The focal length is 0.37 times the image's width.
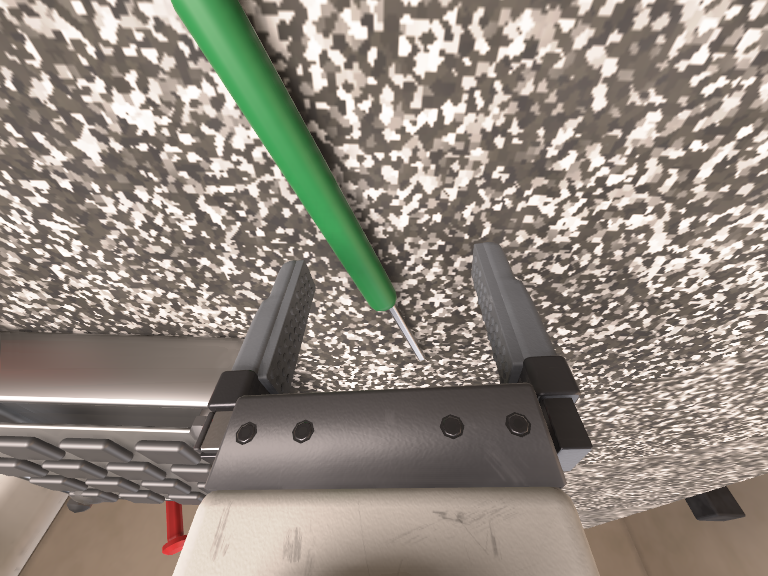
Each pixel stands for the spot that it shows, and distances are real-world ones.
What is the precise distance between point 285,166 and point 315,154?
1.3cm

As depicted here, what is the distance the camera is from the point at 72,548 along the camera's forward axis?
2661 millimetres

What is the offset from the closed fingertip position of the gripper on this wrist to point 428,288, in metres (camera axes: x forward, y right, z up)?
(0.063, 0.026, -0.010)

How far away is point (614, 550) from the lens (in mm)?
2725

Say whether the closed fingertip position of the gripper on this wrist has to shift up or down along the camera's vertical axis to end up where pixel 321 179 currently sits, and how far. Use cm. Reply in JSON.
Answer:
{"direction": "up", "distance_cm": 3.6}

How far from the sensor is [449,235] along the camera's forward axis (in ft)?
0.538

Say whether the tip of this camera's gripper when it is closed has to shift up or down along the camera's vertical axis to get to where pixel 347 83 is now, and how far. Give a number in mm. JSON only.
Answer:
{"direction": "up", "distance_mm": 69}

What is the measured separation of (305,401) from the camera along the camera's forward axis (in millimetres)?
70

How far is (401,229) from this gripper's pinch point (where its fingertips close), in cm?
4.0

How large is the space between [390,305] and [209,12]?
140 millimetres

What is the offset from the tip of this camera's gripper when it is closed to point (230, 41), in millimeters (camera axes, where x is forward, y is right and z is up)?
(-36, -50, 67)

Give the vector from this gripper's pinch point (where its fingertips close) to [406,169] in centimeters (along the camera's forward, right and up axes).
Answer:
(0.9, 0.8, 4.5)

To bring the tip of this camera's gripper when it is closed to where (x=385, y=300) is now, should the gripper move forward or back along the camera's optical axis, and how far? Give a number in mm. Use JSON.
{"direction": "forward", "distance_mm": 46}

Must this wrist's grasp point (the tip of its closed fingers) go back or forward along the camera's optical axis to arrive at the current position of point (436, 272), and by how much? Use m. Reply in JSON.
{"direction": "forward", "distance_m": 0.053}

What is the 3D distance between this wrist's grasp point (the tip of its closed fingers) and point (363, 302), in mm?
77

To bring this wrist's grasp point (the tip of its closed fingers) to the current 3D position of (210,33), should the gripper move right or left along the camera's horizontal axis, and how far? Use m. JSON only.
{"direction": "left", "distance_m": 0.055}

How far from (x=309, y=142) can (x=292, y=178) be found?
1.6 cm

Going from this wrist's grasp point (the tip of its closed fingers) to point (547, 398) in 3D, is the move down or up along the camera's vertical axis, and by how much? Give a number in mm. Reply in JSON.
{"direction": "down", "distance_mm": 36}

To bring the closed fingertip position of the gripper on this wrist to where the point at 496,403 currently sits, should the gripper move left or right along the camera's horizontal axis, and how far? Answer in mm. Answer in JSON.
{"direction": "right", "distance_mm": 21}

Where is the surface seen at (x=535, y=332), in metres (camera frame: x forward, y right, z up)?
(0.086, 0.043, -0.013)
